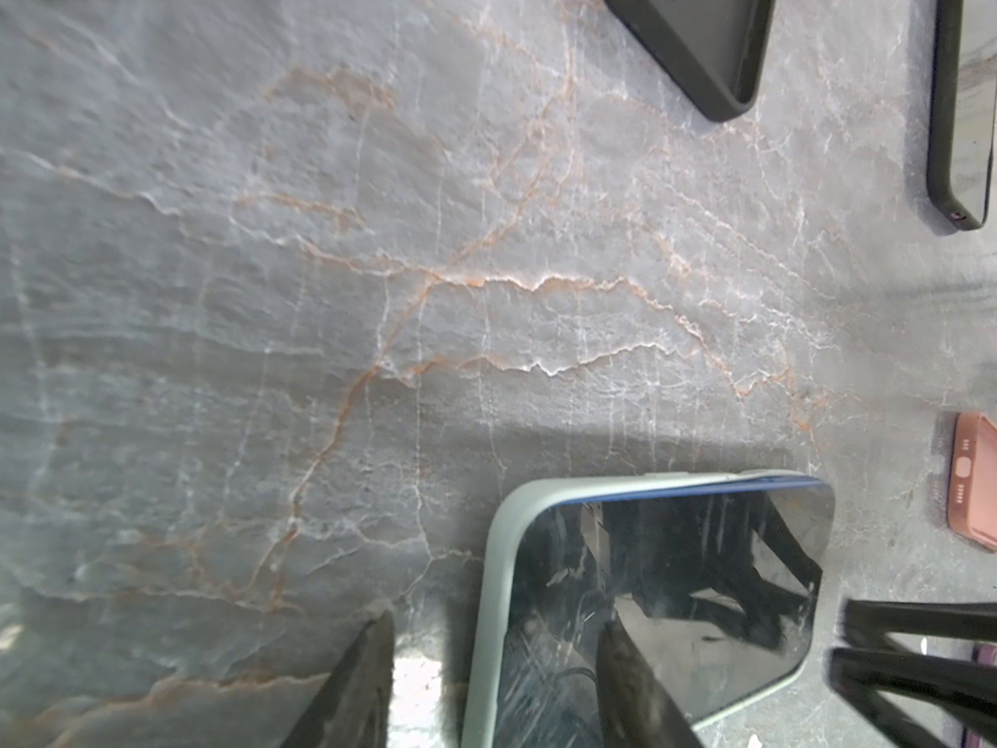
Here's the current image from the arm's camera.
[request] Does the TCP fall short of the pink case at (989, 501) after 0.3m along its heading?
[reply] No.
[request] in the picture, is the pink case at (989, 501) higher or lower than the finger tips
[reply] Higher.
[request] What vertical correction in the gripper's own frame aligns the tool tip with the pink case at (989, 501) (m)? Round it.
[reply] 0.13 down
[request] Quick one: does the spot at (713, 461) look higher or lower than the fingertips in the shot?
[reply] Higher.
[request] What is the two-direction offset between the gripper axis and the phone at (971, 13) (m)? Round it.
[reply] 0.30 right; 0.15 up
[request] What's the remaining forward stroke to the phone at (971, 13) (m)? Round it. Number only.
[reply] 0.28
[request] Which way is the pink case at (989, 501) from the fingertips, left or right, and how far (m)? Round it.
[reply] 0.36 right
